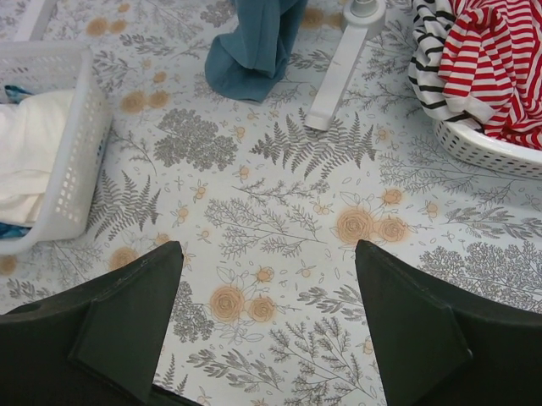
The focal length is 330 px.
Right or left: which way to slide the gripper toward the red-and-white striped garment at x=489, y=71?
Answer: right
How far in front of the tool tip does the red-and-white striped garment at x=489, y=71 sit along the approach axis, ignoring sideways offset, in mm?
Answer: 185mm
